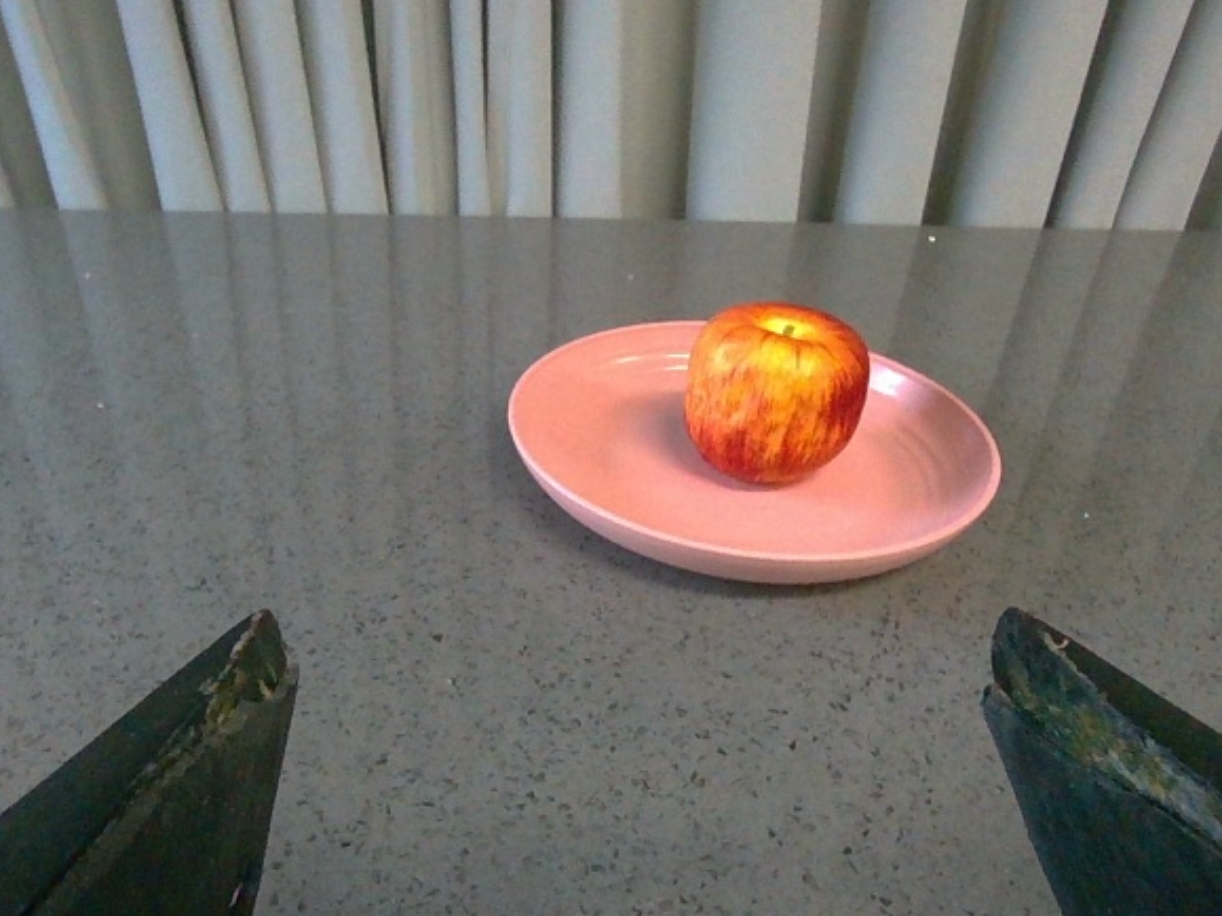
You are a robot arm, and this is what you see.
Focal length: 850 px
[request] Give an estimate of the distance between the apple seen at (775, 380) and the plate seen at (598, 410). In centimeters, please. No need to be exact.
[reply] about 10 cm
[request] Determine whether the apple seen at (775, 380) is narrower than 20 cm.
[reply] yes
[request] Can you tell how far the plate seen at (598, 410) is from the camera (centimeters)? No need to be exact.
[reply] about 38 cm
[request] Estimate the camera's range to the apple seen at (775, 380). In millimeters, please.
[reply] about 300 mm
